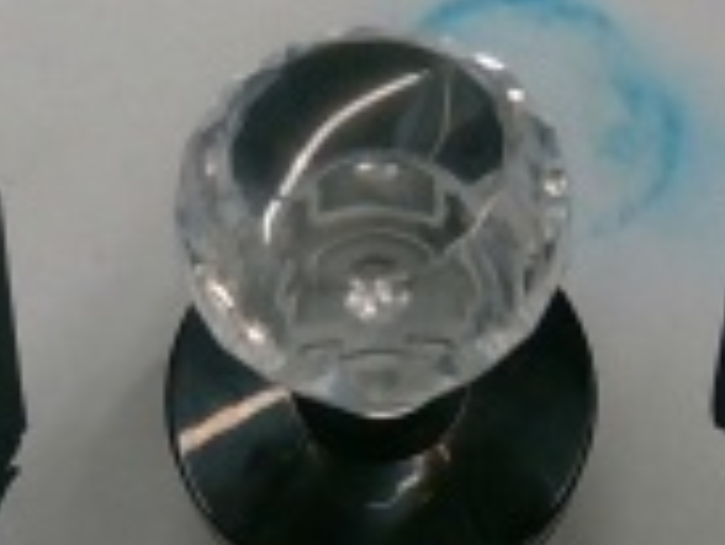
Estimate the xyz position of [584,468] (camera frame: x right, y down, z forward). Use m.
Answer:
(0.030, 0.027, 0.157)

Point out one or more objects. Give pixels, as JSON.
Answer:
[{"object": "stamp", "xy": [378, 362]}, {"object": "smudged blue ring", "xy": [579, 76]}]

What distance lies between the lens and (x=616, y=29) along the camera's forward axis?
7.47 inches

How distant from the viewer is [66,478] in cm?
15.7

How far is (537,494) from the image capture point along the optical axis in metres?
0.141

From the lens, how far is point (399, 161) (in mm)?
102

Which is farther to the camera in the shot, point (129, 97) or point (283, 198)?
point (129, 97)

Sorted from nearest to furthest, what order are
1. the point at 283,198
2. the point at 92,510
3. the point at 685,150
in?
1. the point at 283,198
2. the point at 92,510
3. the point at 685,150

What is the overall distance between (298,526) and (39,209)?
71 millimetres

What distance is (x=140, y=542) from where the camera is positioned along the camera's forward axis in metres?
0.153

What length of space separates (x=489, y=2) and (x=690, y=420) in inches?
3.03

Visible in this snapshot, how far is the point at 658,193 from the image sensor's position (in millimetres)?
176

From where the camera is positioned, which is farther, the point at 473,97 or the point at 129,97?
the point at 129,97

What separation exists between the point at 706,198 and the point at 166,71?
0.087m

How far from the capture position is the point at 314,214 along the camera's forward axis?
0.330ft

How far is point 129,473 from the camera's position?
0.157m

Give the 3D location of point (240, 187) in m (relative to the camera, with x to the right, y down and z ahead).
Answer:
(-0.011, -0.007, 0.103)

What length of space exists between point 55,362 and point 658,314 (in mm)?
88
